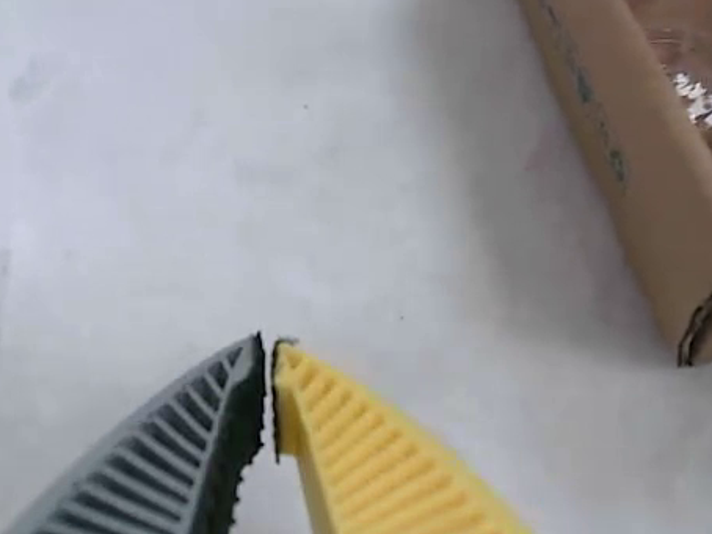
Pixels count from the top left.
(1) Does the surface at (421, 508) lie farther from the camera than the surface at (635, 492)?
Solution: No
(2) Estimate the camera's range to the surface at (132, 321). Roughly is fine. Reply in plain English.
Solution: I'd say 220 mm.
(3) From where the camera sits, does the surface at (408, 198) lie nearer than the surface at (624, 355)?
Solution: No
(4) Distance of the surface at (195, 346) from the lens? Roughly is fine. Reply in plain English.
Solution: I'd estimate 211 mm.
